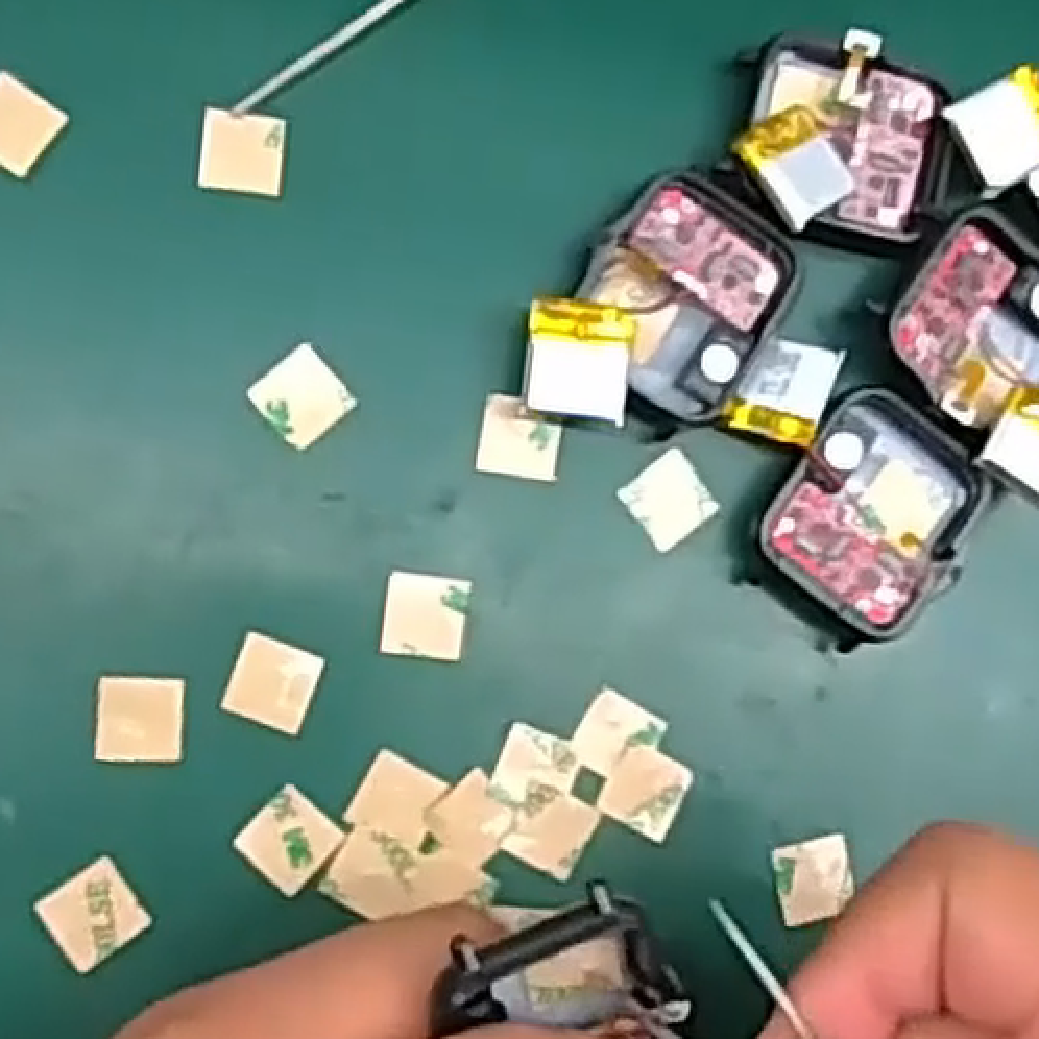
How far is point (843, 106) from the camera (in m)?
0.293
